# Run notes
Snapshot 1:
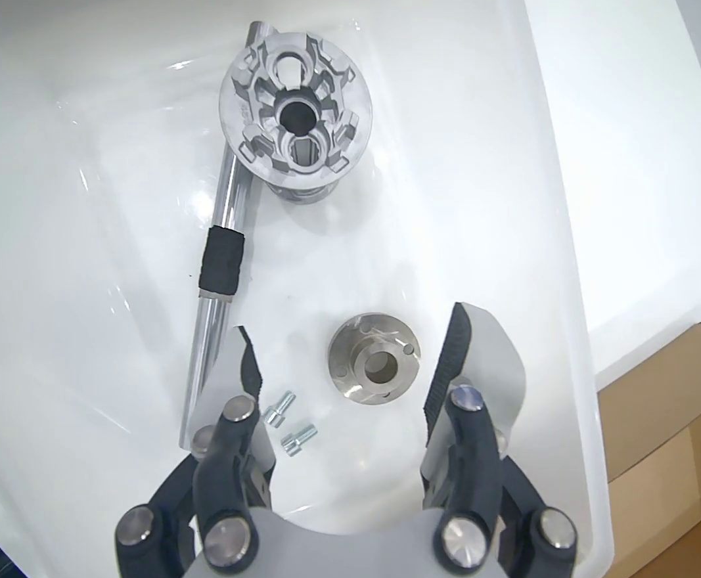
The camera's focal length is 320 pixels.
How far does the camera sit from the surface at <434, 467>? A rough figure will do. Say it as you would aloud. three inches
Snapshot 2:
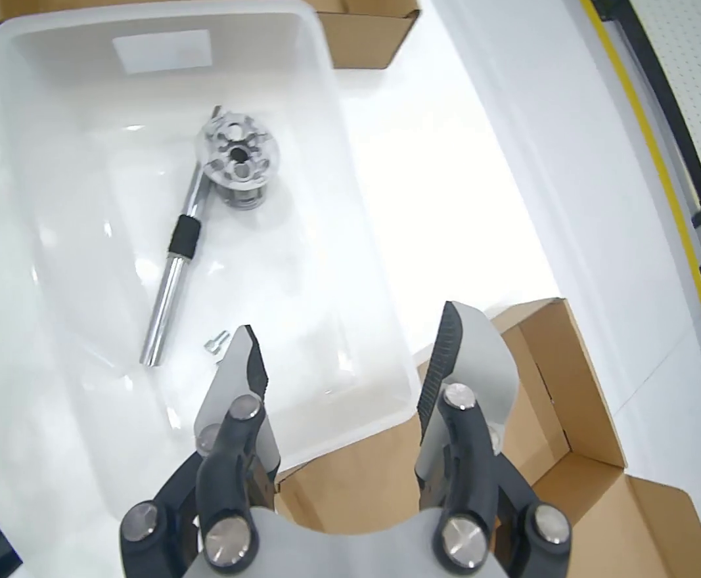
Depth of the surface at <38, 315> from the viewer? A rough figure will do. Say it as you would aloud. nine inches
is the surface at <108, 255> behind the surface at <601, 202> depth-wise no
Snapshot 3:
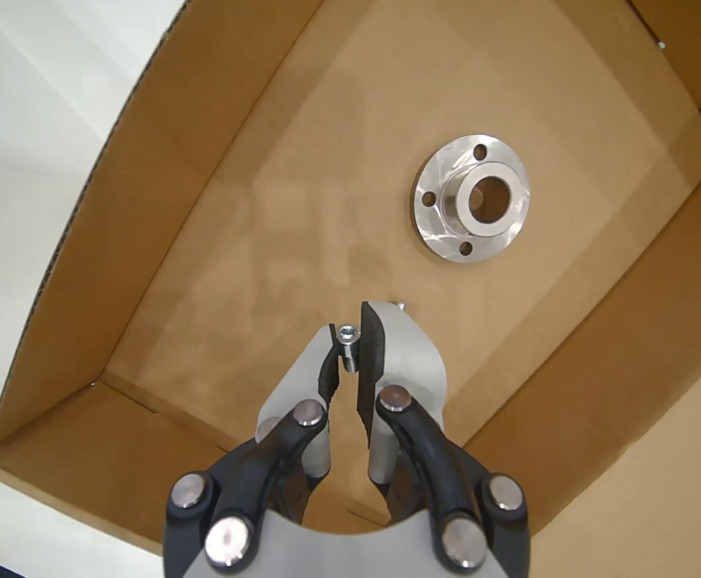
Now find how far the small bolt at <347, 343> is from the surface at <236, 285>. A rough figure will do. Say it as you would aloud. three inches
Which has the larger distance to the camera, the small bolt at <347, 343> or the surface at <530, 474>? the surface at <530, 474>
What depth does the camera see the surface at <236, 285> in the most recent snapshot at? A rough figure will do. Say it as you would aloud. six inches
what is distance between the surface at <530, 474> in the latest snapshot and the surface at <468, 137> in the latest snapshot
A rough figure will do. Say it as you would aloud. six inches
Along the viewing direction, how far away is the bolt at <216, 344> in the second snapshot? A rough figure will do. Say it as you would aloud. ten inches
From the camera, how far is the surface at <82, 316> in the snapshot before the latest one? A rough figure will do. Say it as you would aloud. ten inches
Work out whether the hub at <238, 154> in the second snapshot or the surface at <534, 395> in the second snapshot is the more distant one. the surface at <534, 395> in the second snapshot
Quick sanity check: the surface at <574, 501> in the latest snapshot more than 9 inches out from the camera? no
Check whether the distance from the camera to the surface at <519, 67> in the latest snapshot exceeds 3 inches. yes
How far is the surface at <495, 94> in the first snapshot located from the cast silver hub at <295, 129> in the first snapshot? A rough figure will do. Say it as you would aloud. six inches
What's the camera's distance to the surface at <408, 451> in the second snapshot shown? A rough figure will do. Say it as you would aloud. twelve inches
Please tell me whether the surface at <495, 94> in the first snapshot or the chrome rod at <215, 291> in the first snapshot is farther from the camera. the surface at <495, 94> in the first snapshot
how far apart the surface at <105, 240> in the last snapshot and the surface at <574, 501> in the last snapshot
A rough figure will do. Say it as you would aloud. eight inches
